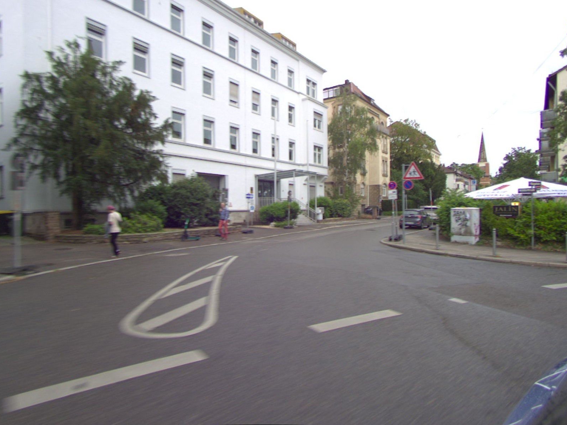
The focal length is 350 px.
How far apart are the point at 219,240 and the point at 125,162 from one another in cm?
633

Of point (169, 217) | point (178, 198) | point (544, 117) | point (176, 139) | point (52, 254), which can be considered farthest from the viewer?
point (544, 117)

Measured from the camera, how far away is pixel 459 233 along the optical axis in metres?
17.2

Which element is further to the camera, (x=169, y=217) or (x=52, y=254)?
(x=169, y=217)

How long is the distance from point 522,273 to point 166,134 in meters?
19.1

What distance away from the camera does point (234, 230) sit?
22.2m

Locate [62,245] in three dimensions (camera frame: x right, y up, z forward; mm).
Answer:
(-9502, -1356, 14657)

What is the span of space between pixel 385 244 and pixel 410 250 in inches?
89.5

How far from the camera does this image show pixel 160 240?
1670 centimetres

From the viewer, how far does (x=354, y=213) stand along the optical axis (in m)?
46.8

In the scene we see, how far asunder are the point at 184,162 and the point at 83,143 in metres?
10.8

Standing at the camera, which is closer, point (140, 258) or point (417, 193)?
point (140, 258)

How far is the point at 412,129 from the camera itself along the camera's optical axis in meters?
66.6

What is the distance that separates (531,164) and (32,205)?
95.3 metres

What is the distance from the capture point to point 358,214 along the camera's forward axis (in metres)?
45.6

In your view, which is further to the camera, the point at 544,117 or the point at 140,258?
the point at 544,117

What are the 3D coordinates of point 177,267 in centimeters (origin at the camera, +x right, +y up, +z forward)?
(-258, -130, 841)

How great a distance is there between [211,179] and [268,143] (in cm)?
709

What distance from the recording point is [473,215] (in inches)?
651

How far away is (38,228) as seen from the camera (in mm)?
16493

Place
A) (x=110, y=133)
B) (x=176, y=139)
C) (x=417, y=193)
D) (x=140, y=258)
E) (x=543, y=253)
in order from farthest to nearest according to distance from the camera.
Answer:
(x=417, y=193) > (x=176, y=139) > (x=110, y=133) > (x=543, y=253) > (x=140, y=258)

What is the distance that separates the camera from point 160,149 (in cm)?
2205

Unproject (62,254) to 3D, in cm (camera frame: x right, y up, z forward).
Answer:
(-758, -140, 1165)
